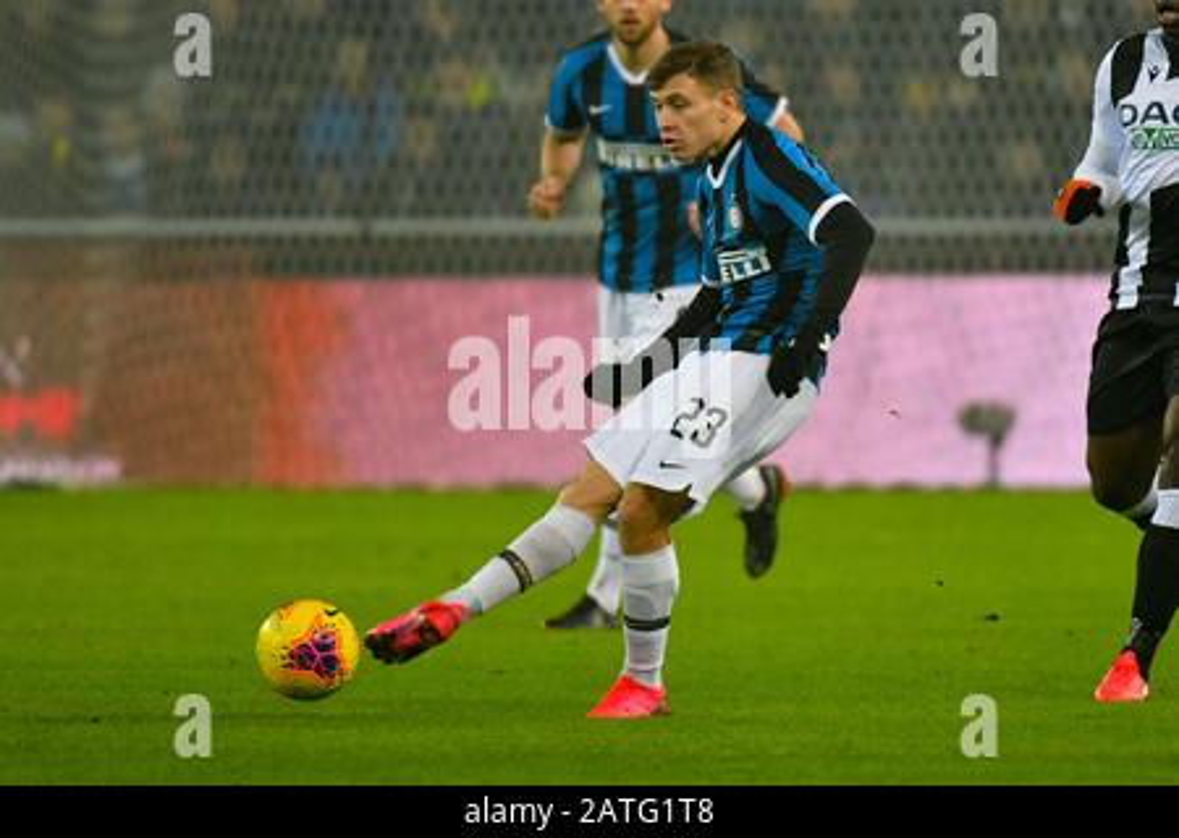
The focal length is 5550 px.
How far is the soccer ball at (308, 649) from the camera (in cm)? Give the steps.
Edges: (254, 648), (361, 648)
Physical size ≈ 26.5 cm
Size in the image = 361 - 254 = 107 px
Depth = focal length * physical size / size in the image = 5550 * 26.5 / 107 = 1374.5 cm
